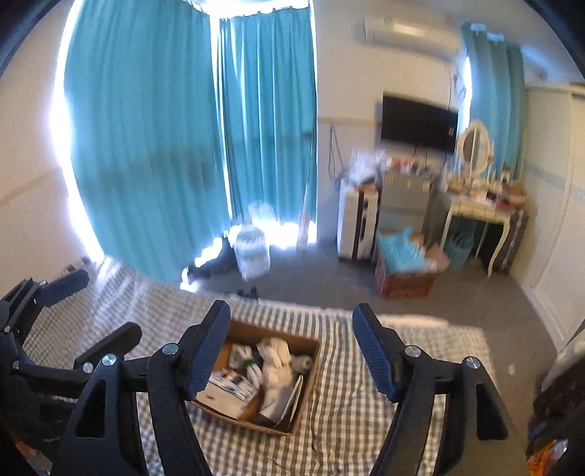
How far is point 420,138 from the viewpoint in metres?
1.499

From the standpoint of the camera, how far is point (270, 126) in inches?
73.15

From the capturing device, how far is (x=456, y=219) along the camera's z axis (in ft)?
5.337

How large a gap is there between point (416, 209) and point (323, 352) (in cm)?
148.4

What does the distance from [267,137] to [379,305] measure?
1.708m

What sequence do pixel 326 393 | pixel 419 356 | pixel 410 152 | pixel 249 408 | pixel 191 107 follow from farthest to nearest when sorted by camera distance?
pixel 410 152 > pixel 191 107 > pixel 326 393 > pixel 249 408 > pixel 419 356

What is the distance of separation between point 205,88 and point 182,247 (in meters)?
1.388

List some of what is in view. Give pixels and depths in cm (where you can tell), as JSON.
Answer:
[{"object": "box", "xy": [309, 369], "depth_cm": 35.5}, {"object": "water jug", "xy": [252, 248]}, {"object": "white lace cloth", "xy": [275, 361]}, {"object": "grey-and-white checked bedspread", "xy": [347, 402], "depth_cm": 36.3}, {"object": "dressing table", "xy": [479, 212], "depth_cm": 131.9}]

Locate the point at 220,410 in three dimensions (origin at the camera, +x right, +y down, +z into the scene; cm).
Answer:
(-11.3, 25.9, 27.3)

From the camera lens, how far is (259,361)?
1.299ft

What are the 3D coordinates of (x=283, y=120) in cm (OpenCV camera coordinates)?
(-7.3, -113.2, 181.8)

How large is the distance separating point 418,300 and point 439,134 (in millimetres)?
1373

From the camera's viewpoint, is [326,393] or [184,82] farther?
[184,82]

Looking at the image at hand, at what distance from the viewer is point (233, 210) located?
90.76 inches

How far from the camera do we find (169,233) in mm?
1447

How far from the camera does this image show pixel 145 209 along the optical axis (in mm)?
1189

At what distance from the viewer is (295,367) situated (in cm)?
37.7

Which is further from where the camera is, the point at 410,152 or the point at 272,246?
the point at 272,246
